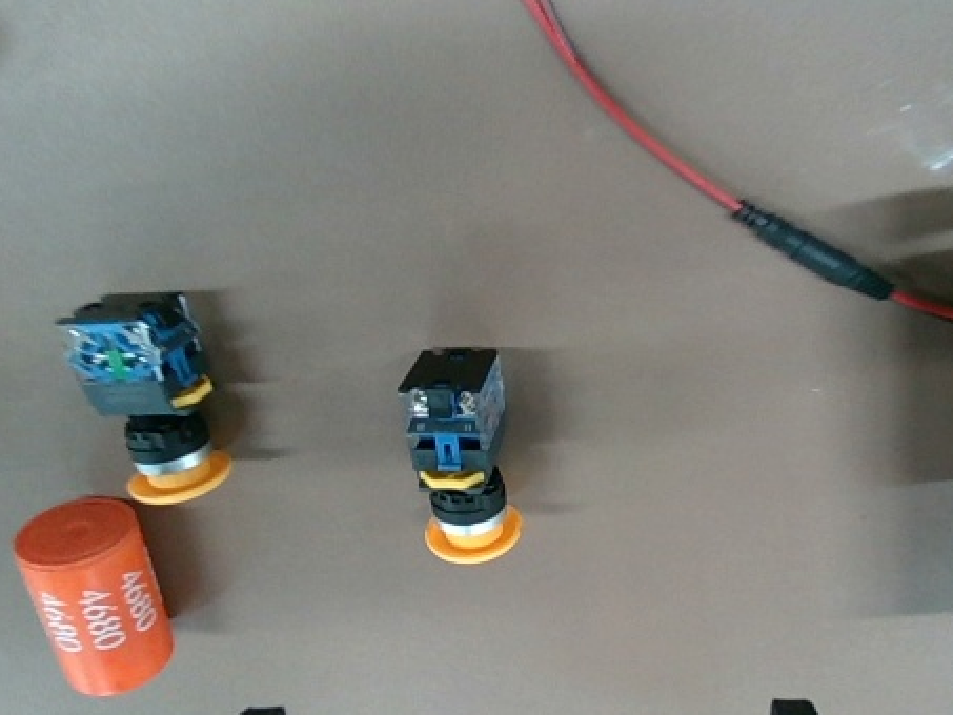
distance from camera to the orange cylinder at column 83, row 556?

0.337 meters

